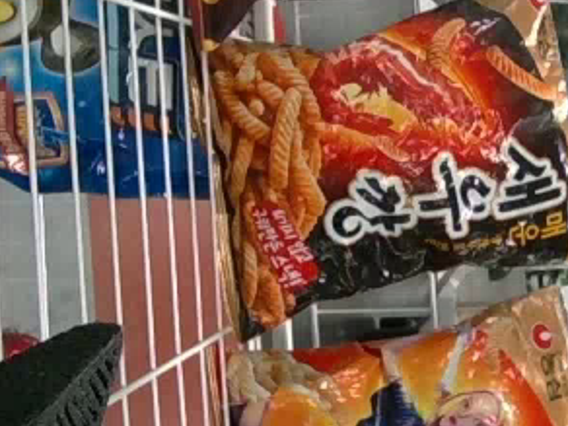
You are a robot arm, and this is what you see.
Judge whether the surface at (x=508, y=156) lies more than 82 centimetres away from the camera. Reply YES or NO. NO.
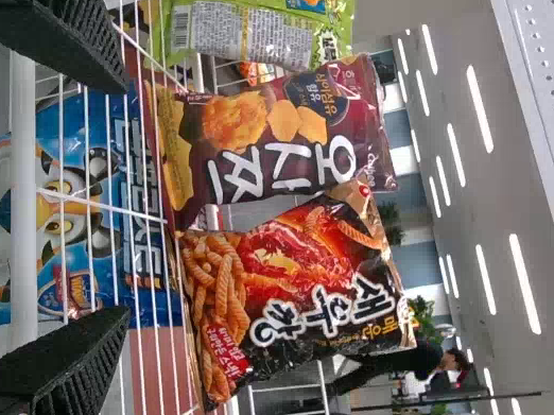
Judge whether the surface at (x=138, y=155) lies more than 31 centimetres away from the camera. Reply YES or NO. YES.
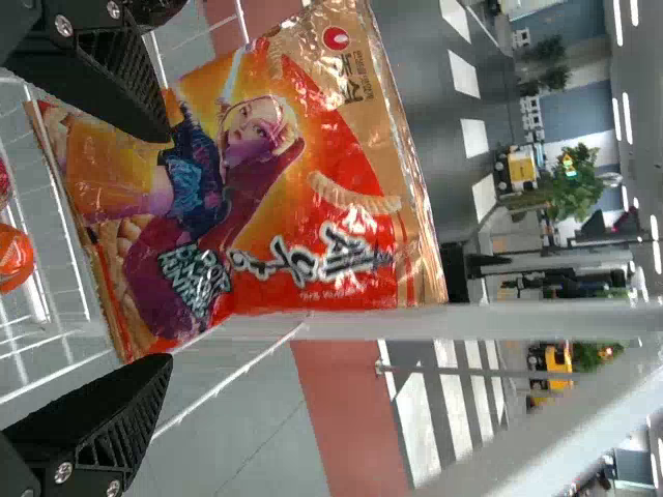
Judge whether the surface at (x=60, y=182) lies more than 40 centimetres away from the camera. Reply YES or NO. NO.
